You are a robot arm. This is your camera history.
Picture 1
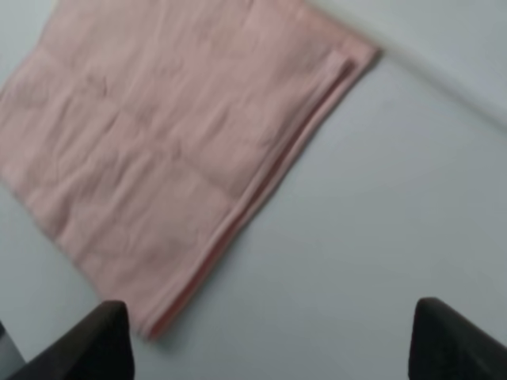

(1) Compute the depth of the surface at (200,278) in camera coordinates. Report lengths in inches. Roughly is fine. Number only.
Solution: 12
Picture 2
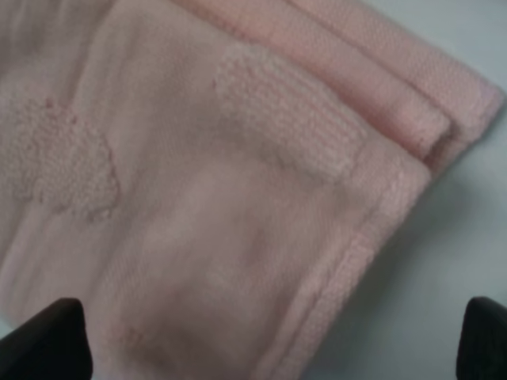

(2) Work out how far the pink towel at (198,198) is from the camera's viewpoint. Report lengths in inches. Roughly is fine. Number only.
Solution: 5
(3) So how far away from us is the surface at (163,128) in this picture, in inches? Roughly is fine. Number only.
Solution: 5
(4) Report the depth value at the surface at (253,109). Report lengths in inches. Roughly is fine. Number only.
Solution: 4
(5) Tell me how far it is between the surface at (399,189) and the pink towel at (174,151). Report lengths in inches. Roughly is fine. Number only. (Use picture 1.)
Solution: 6
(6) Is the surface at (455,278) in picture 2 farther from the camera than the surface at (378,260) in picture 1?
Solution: No.
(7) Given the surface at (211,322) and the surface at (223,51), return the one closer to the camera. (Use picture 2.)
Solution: surface at (223,51)
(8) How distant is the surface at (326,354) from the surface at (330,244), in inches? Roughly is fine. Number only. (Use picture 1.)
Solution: 2
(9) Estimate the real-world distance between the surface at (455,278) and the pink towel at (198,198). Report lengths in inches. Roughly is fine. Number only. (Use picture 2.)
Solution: 3
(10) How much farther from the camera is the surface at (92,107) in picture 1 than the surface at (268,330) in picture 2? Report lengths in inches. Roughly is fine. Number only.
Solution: 9
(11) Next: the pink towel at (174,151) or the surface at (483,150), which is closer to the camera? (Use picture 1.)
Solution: surface at (483,150)
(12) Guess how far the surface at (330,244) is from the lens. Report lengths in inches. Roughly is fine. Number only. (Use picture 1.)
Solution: 11
